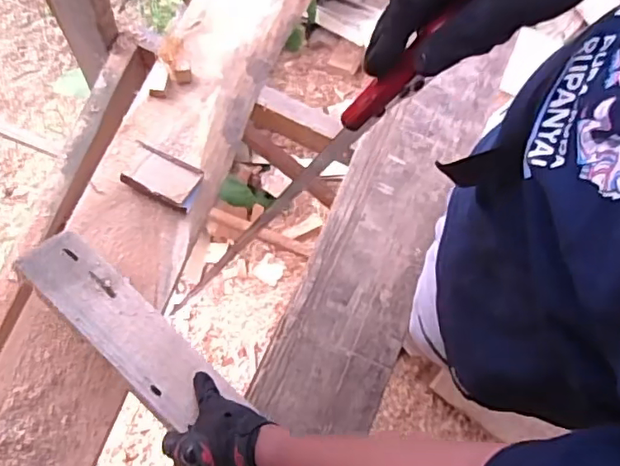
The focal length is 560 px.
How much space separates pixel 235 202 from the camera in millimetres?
1388

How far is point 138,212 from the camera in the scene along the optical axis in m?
0.743

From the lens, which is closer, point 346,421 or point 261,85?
point 346,421

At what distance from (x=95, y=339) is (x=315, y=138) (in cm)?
43.1

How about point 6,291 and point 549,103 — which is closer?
point 549,103

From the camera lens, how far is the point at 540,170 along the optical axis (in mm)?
369

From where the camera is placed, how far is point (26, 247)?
2.400ft

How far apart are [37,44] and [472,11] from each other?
7.477 ft

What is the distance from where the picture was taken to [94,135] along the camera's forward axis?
2.662ft

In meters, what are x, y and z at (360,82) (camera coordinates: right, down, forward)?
(0.133, -0.409, 1.540)

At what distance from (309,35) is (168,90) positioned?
90.6 cm

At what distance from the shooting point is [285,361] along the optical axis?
0.710 m

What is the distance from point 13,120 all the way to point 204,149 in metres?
1.694

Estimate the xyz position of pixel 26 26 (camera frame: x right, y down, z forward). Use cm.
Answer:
(-117.5, -85.6, 221.3)

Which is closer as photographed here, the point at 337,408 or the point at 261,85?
the point at 337,408

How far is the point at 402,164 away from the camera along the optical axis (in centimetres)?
79.2

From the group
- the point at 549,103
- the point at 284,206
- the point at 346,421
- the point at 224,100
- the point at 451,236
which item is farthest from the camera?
the point at 284,206

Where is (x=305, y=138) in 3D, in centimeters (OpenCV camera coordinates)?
(-0.9, -14.7, 87.6)

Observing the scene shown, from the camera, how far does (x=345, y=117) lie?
0.424m

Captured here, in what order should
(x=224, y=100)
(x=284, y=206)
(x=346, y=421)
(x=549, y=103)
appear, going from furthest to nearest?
(x=284, y=206)
(x=224, y=100)
(x=346, y=421)
(x=549, y=103)

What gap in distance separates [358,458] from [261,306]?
3.354 feet

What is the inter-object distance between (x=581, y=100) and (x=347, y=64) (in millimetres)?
1259

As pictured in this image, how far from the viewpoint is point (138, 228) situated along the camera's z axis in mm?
739
